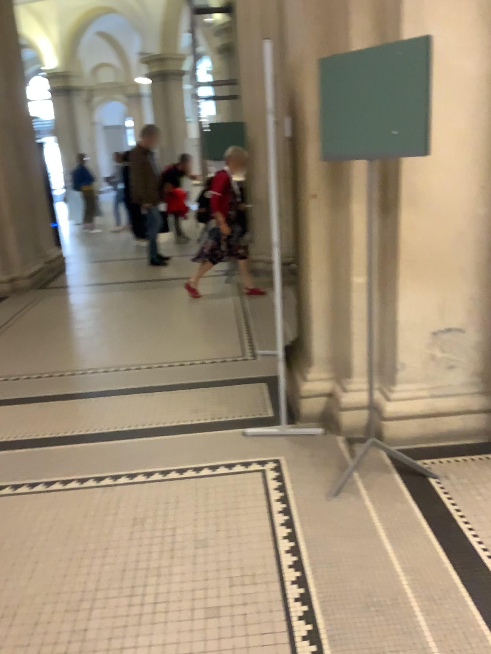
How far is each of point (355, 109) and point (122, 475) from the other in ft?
6.44

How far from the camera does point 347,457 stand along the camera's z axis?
8.78ft

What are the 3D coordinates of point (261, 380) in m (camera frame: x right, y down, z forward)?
(0.10, 0.37, 3.69)

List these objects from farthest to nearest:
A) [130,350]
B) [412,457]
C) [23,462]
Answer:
1. [130,350]
2. [23,462]
3. [412,457]

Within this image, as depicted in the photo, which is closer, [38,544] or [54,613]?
[54,613]

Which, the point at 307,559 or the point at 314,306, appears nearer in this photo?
the point at 307,559

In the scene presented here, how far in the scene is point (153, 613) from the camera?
6.12 feet

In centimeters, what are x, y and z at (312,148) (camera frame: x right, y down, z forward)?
(33, -89, 276)

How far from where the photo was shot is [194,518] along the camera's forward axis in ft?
7.68

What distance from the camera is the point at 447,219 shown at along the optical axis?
257cm

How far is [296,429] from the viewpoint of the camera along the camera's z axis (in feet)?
10.00

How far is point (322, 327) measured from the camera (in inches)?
119

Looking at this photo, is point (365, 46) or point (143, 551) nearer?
point (143, 551)

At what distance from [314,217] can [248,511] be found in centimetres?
148

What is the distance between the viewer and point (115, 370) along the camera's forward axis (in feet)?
13.3

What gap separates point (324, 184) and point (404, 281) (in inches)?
25.3

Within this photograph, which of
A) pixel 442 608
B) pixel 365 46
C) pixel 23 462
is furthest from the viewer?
pixel 23 462

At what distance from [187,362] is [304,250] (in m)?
1.57

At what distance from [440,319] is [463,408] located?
0.48m

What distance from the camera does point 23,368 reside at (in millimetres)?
4211

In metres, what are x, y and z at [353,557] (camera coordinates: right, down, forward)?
(0.40, 0.87, 2.05)

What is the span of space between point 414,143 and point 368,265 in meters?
0.51

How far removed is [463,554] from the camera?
6.66 feet
